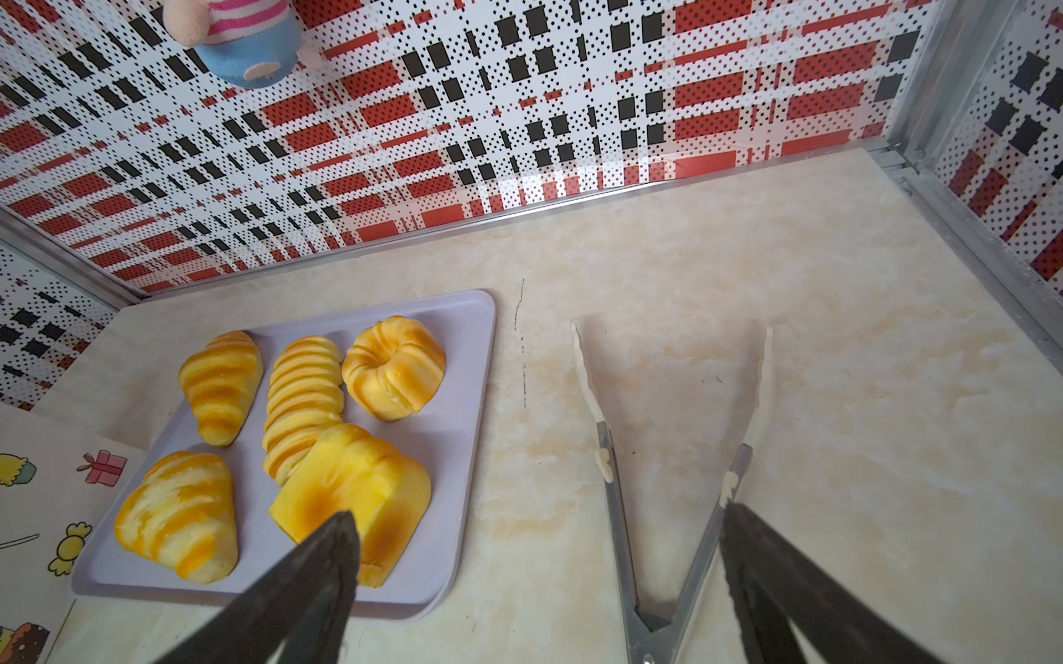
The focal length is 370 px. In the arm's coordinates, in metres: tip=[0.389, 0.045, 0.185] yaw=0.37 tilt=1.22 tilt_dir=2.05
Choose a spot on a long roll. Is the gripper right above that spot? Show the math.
Long roll: pixel (302, 397)
Going straight down, the gripper lands at: (617, 625)
Gap right in the picture ≈ -0.266 m
Gap up in the picture ≈ 0.159 m
Picture right, in the arm's axes = (cos(yaw), sin(yaw)) = (cos(0.37), sin(0.37)) = (0.932, 0.362)
Picture up, in the arm's axes = (-sin(yaw), cos(yaw)) = (-0.362, 0.932)
Move = gap right * picture right + gap up * picture up = -0.266 * (0.932, 0.362) + 0.159 * (-0.362, 0.932) = (-0.305, 0.052) m
Goal = tip + move = (0.389, 0.045) + (-0.305, 0.052) = (0.084, 0.097) m
Length of the move = sqrt((-0.305)^2 + 0.052^2) = 0.309 m
Lined up (within 0.02 m)? 0.309 >= 0.02, so no
